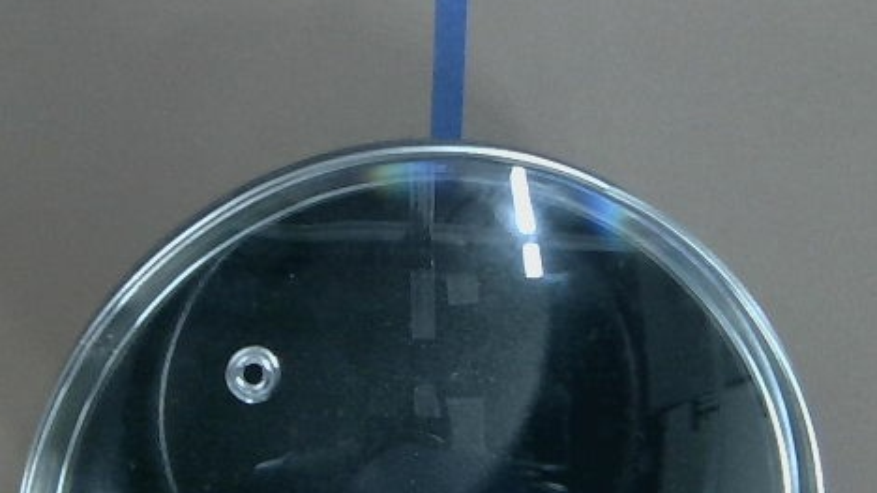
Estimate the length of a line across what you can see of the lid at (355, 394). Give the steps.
Actual size: about 17.9 cm
Edge pixels: (55, 394), (799, 394)
Apparent size = 799 - 55 = 744 px
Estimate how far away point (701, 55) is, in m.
0.278
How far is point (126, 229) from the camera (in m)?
0.263
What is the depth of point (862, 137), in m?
0.286
